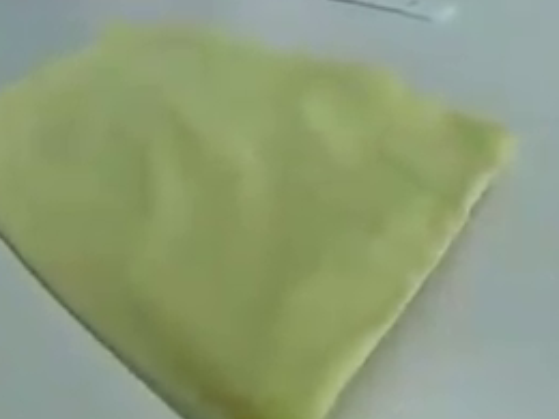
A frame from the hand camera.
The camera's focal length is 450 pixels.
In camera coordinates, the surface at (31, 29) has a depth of 473 millimetres.
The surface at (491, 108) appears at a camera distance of 260 millimetres.
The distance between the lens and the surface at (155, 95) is 285 millimetres.
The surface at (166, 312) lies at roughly 167 millimetres from the camera.
